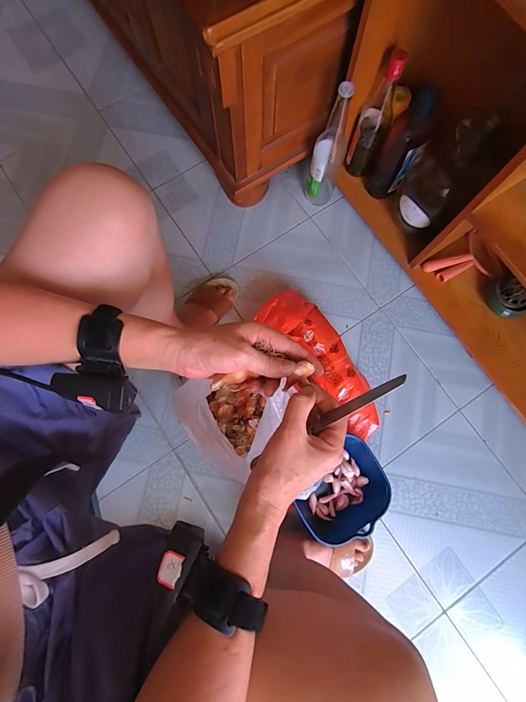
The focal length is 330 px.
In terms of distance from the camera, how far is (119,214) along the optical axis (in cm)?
32.6

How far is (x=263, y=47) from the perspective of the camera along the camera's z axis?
500mm

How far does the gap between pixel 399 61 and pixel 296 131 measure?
0.722 ft

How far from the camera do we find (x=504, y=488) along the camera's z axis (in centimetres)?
73.6

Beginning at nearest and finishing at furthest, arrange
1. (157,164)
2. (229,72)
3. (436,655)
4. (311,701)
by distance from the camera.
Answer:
(311,701), (229,72), (436,655), (157,164)

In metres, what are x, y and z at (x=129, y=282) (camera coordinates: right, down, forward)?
(-0.152, -0.079, 0.375)

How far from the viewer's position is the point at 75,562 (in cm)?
29.3

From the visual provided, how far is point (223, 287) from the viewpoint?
2.594ft

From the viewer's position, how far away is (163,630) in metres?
0.29

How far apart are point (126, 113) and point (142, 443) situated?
0.91 metres

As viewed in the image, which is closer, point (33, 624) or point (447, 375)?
point (33, 624)

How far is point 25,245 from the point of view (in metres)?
0.32

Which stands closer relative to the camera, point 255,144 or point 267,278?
point 255,144

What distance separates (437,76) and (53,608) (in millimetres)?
1021

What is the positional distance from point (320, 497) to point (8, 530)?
57.5cm

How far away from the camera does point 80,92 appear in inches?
36.98

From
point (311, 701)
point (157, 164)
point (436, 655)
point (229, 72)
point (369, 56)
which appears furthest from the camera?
point (157, 164)

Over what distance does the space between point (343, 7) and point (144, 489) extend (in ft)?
3.15

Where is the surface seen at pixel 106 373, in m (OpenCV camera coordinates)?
(-0.147, 0.021, 0.309)

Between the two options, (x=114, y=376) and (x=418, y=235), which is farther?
(x=418, y=235)

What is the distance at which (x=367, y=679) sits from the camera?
0.26 metres

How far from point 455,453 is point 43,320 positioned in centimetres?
82.4

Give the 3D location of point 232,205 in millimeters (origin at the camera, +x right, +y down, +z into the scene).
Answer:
(-80, -382, 862)
